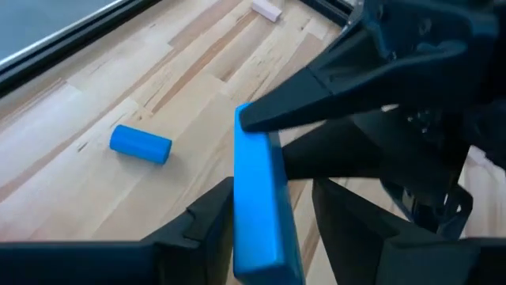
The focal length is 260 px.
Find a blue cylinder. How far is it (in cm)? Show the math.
Position in the image: (132, 142)
Edge pixels: (112, 136), (169, 152)
Apparent size = √((169 − 112)² + (152 − 136)²) = 59 px
True size ≈ 6.4 cm
Distance = focal length × true size ÷ apparent size = 260 × 6.4 ÷ 59 = 28.2 cm
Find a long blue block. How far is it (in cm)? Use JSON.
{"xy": [267, 265], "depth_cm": 6.6}
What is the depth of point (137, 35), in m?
0.394
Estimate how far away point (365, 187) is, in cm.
38.8
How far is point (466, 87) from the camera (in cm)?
7.8
